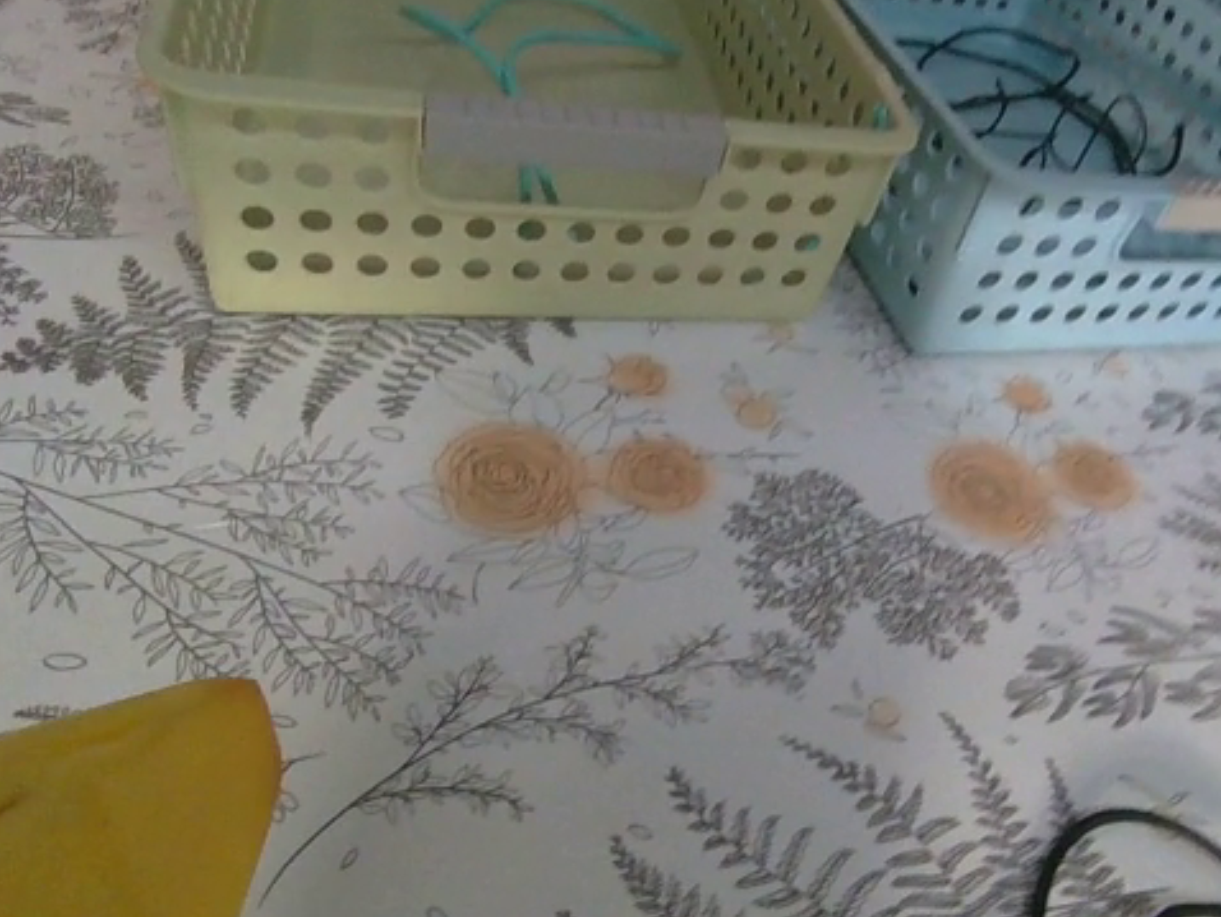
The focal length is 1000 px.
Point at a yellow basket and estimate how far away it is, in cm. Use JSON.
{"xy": [351, 149], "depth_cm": 25.2}
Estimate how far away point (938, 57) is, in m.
0.548
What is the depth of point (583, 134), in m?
0.259
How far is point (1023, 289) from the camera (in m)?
0.336
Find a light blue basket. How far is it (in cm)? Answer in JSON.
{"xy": [982, 251], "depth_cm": 31.6}
